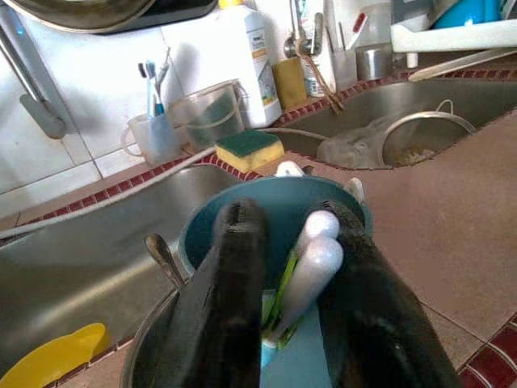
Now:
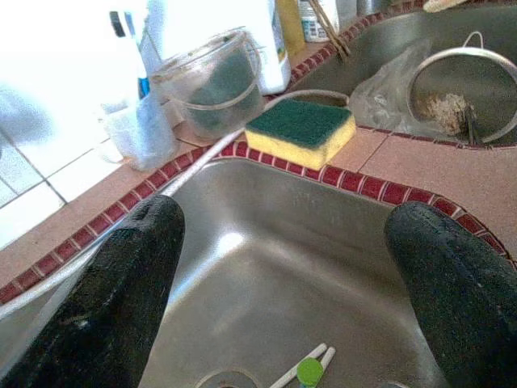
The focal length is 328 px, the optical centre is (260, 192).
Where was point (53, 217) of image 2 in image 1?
[91, 184]
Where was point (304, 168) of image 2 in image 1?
[239, 172]
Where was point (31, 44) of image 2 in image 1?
[103, 78]
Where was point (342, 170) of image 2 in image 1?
[257, 174]
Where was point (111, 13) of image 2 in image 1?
[139, 64]
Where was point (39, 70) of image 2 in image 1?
[103, 93]
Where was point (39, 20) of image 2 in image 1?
[110, 66]
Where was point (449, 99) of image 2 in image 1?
[426, 154]
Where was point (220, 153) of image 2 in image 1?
[202, 160]
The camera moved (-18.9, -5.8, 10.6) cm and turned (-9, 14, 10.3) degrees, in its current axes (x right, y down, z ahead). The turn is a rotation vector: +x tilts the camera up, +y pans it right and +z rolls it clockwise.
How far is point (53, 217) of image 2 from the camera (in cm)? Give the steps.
In image 1: (91, 184)
Lens distortion: small
With the camera's turn undone = (91, 184) rotated by (9, -14, -10.3) degrees = (-33, 170)
Disparity in x = -33 − 53 = -86 px
Pixels from centre = -33 − 260 = -293 px
Depth = (focal length × move right − pixels from centre × move ahead) ÷ disparity = (328 × (-18.9) − (-293) × 10.6) ÷ (-86) = (-6199.2 − (-3105.8)) ÷ (-86) = -3093.4 ÷ (-86) = 36.0 cm
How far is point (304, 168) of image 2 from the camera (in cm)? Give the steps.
In image 1: (239, 172)
Lens distortion: small
With the camera's turn undone = (239, 172) rotated by (9, -14, -10.3) degrees = (146, 129)
Disparity in x = 146 − 304 = -158 px
Pixels from centre = 146 − 260 = -114 px
Depth = (focal length × move right − pixels from centre × move ahead) ÷ disparity = (328 × (-18.9) − (-114) × 10.6) ÷ (-158) = (-6199.2 − (-1208.4)) ÷ (-158) = -4990.8 ÷ (-158) = 31.6 cm
